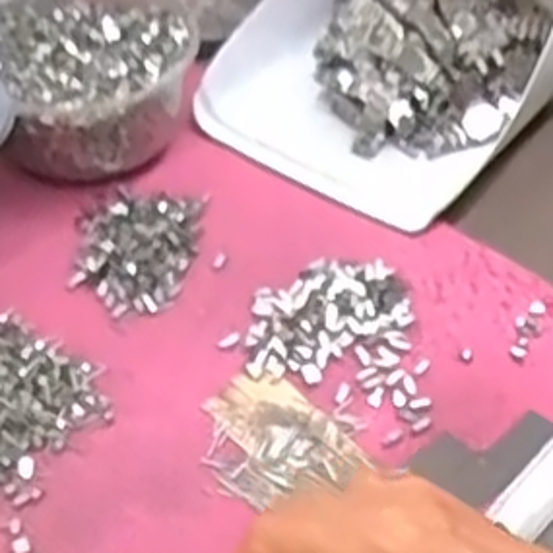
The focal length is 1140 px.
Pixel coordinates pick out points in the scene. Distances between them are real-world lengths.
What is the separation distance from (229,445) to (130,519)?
50 millimetres

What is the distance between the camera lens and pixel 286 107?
1.998 feet

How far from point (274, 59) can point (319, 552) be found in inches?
13.90

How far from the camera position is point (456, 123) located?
0.587 m

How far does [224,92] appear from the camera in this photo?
0.598 m

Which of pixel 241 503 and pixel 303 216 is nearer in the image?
pixel 241 503

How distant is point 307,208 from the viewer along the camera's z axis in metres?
0.554

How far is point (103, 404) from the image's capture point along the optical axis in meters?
0.474

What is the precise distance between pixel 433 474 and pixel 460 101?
0.732 ft

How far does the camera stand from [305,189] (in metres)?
0.564

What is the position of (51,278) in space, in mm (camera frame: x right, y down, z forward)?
(-100, 1, 523)

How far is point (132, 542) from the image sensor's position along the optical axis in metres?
0.430

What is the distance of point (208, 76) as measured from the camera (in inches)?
23.69

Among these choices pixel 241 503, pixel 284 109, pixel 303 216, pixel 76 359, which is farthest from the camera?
pixel 284 109

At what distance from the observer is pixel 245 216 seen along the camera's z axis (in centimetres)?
55.1

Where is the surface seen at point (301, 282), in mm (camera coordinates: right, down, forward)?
(11, 3, 517)

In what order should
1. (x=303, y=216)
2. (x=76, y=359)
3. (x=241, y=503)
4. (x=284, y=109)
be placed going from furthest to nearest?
1. (x=284, y=109)
2. (x=303, y=216)
3. (x=76, y=359)
4. (x=241, y=503)

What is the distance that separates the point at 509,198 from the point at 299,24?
0.158 metres

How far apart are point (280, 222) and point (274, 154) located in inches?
1.88

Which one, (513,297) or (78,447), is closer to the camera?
(78,447)

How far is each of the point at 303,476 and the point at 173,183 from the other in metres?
0.183

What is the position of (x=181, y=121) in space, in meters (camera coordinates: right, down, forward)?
(-0.048, -0.078, 0.597)

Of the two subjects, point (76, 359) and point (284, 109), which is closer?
point (76, 359)
